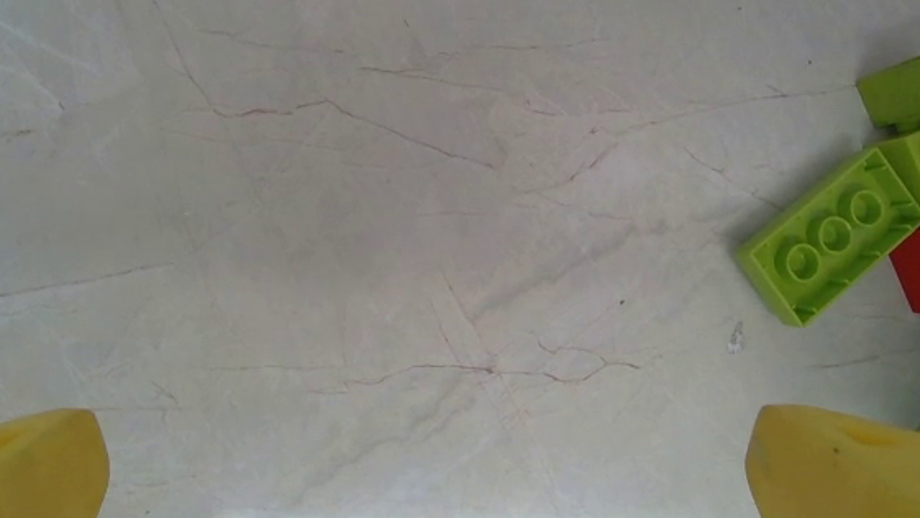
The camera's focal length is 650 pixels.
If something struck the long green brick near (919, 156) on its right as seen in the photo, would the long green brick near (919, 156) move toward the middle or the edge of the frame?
the middle
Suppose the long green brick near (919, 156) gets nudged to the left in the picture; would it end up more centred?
yes
